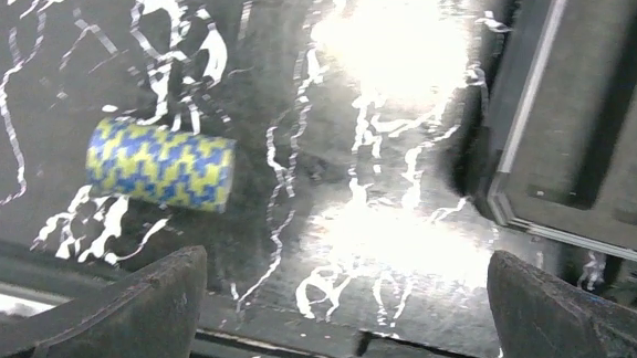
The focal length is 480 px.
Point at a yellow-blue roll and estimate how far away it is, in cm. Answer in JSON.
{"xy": [156, 166], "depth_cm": 23.4}
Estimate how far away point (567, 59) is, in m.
0.235
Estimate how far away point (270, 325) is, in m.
0.316
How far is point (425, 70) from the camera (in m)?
0.279
